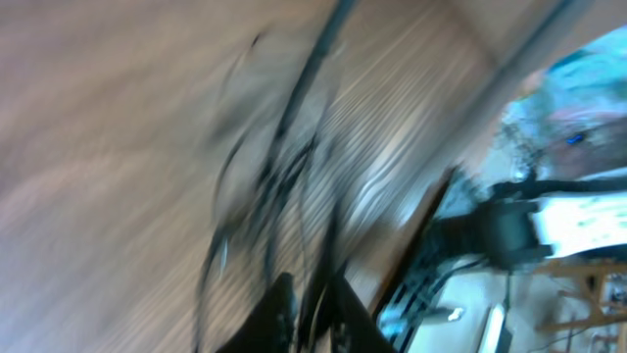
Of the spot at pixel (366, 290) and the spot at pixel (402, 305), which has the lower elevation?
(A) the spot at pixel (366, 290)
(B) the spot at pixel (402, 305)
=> A
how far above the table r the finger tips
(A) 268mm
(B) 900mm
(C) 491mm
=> A
